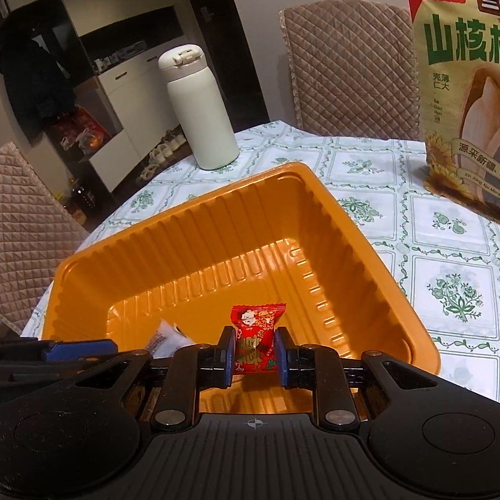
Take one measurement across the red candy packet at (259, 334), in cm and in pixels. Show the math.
Physical size: about 3.5 cm
Edge pixels: (258, 305), (261, 371)
Size in pixels = sqrt((261 - 258)^2 + (371 - 305)^2) = 66 px
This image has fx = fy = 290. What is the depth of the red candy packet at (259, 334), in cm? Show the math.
Depth = focal length * physical size / size in pixels = 290 * 3.5 / 66 = 15.4 cm
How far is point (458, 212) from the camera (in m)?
0.248
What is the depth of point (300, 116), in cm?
90.9
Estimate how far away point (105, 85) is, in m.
1.558
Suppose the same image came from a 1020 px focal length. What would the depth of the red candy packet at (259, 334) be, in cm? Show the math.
Depth = focal length * physical size / size in pixels = 1020 * 3.5 / 66 = 54.1 cm
